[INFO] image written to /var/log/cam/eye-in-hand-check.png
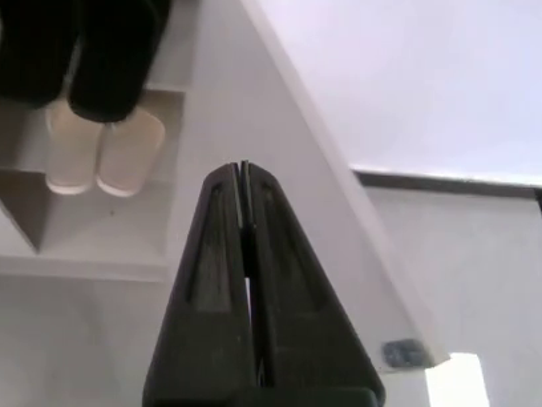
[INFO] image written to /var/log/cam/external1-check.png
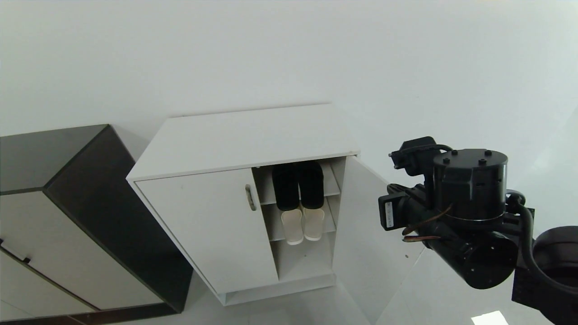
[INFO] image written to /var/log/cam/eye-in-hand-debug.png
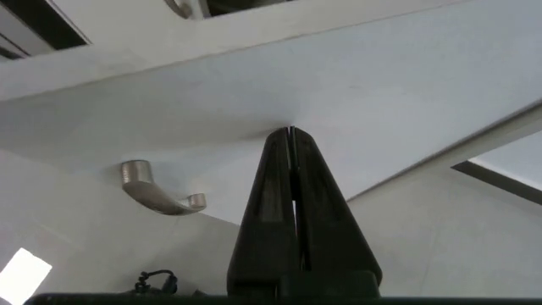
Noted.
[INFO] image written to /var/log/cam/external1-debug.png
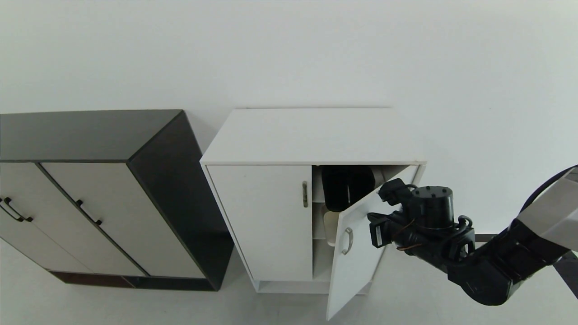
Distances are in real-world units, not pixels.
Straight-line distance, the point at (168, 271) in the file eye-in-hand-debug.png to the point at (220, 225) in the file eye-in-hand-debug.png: 20.0 cm.
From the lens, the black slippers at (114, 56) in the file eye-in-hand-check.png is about 44.1 cm away.
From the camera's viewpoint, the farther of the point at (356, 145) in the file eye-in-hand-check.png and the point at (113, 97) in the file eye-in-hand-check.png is the point at (356, 145) in the file eye-in-hand-check.png.
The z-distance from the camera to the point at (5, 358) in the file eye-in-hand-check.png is 81.7 cm.
